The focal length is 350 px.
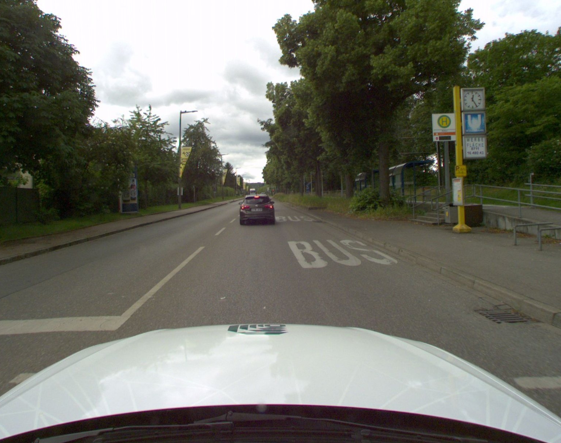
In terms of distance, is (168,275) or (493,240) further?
(493,240)

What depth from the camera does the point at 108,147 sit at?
67.7ft

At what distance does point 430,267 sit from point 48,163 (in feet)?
58.9

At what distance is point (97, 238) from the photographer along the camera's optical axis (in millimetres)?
13826

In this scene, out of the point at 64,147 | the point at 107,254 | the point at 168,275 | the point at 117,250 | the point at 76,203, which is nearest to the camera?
the point at 168,275

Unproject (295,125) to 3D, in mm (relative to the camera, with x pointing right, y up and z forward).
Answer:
(1092, 7465, 27433)

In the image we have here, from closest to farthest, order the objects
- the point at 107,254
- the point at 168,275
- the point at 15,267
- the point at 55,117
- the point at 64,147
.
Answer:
the point at 168,275 < the point at 15,267 < the point at 107,254 < the point at 55,117 < the point at 64,147

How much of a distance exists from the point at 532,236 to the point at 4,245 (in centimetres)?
1645

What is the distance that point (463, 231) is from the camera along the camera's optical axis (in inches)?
470

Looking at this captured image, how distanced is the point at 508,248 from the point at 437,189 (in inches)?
347

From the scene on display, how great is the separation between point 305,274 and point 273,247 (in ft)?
11.0

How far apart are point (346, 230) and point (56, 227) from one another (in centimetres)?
1341

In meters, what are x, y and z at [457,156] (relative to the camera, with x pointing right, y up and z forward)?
(5.75, 2.15, 12.02)

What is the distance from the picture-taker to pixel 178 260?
327 inches

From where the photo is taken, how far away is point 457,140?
39.1 feet

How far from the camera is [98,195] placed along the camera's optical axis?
72.6 feet

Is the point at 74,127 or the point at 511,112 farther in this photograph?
the point at 511,112

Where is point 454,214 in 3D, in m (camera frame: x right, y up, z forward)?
(5.98, 0.27, 12.91)

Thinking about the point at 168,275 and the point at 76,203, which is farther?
the point at 76,203

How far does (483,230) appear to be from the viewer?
487 inches

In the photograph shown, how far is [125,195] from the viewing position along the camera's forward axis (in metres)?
25.0

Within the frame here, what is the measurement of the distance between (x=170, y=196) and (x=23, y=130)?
119 feet

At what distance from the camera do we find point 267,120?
3084 cm
